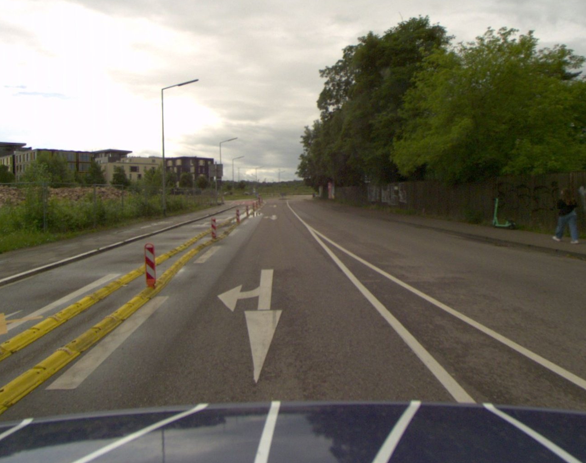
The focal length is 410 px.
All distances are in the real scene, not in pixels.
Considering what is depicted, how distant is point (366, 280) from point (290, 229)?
10472mm

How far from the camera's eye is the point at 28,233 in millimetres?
13356

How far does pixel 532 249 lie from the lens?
464 inches

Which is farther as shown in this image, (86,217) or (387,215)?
(387,215)

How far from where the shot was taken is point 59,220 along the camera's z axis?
1497cm

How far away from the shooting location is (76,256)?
36.2 feet

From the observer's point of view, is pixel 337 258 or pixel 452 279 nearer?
pixel 452 279

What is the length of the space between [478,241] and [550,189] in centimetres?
310

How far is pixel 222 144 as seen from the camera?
54.3m

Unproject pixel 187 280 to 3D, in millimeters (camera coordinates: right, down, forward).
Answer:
(-2071, 928, 8077)

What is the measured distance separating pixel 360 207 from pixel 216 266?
89.1 ft

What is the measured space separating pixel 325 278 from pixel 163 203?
2206cm

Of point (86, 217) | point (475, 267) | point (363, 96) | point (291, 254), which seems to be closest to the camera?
point (475, 267)

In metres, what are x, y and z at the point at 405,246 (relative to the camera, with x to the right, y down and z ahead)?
(3.45, 0.41, 12.98)

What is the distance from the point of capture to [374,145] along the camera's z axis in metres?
24.9

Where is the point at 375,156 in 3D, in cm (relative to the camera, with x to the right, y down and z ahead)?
(486, -453, 2459)

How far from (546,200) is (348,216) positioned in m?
13.2

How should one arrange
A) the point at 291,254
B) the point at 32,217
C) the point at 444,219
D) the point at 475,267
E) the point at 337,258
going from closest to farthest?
the point at 475,267
the point at 337,258
the point at 291,254
the point at 32,217
the point at 444,219

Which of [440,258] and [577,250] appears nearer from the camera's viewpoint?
[440,258]

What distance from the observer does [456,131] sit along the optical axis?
1522 centimetres

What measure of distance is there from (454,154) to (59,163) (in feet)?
216

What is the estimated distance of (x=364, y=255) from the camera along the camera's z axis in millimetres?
10873

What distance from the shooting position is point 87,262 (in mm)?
10540
